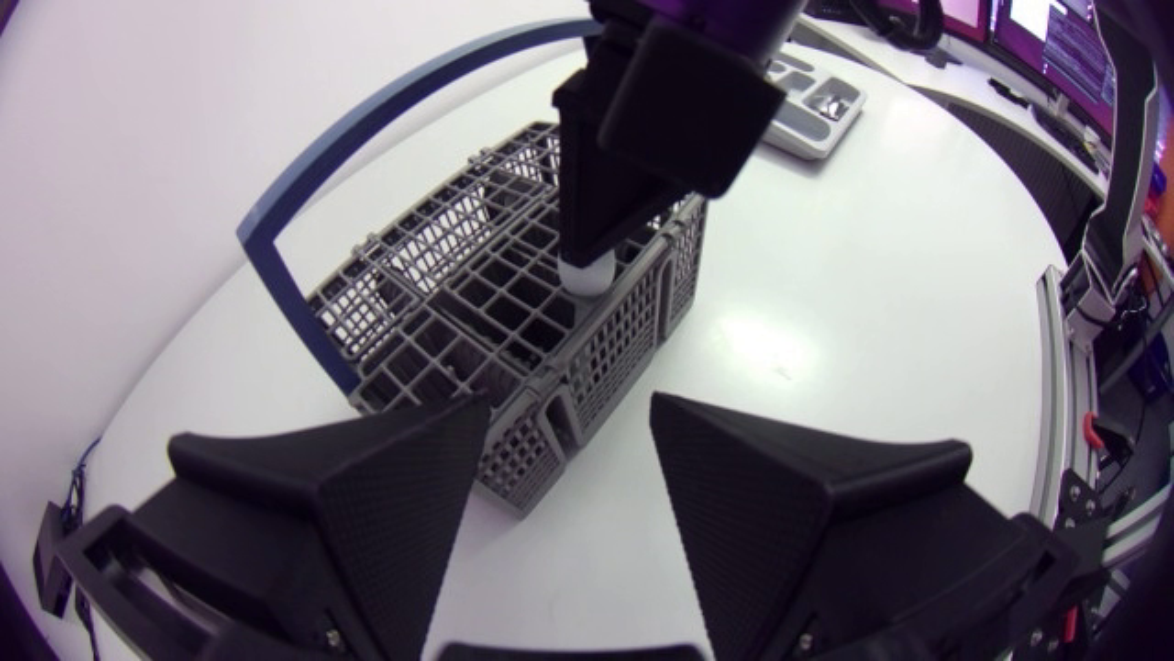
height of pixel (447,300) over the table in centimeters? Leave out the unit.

11.9

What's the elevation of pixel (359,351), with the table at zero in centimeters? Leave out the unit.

12.4

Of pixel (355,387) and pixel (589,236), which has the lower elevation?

pixel (355,387)

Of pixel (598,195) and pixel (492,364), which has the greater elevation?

pixel (598,195)

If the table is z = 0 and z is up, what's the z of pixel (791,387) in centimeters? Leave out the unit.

0.0

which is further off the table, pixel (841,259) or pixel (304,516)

pixel (304,516)

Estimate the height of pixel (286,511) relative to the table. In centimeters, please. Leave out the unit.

21.9

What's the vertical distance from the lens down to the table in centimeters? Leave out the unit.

26.1

